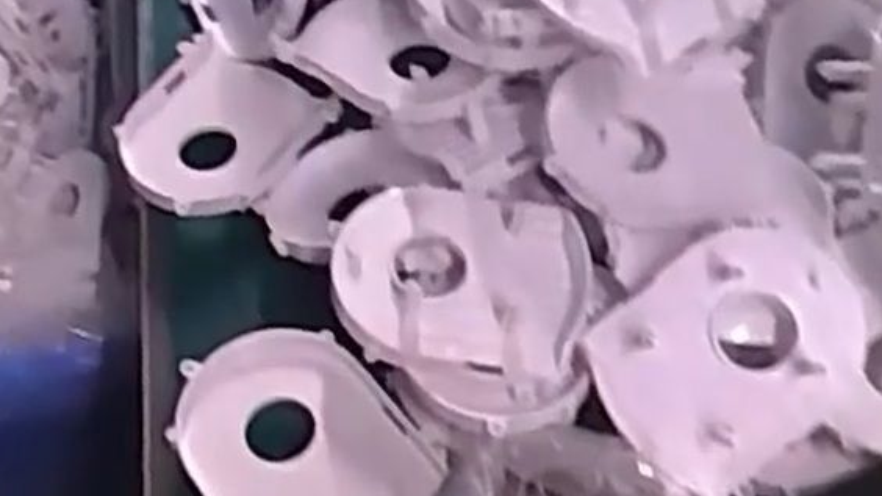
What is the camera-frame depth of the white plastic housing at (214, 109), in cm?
48.8
